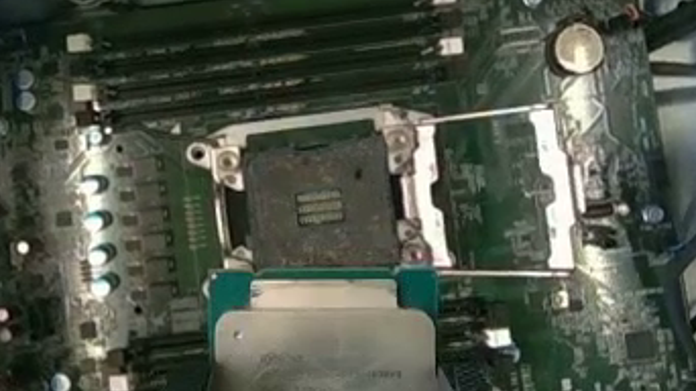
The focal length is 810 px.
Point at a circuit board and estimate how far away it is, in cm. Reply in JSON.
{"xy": [51, 143], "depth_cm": 33.6}
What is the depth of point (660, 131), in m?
0.343
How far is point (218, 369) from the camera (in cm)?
15.6
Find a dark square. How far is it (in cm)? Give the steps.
Pixel: (318, 200)
Edge pixels: (248, 211), (392, 199)
Size in pixels = sqrt((392 - 248)**2 + (211 - 199)**2) = 144 px
Physical size ~ 5.8 cm
Distance = focal length * physical size / size in pixels = 810 * 5.8 / 144 = 32.6 cm
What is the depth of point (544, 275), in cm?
32.7
